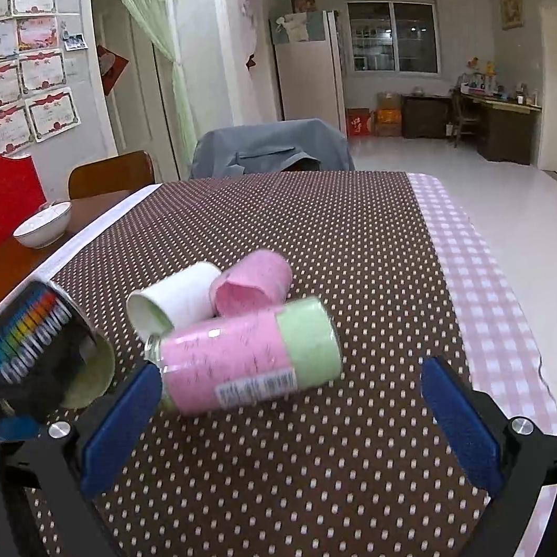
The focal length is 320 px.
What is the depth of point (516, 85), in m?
2.893
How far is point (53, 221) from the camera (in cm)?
56.6
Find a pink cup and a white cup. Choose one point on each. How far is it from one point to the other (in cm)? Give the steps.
Pink cup: at (259, 283), depth ~ 27.6 cm
White cup: at (177, 302), depth ~ 26.3 cm
Offset in the image plane ~ 7.1 cm
Depth offset = 27.6 - 26.3 = 1.3 cm
Distance = sqrt(offset in the image plane**2 + depth offset**2) = sqrt(7.1**2 + 1.3**2) = 7.2 cm
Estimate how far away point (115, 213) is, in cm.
64.9
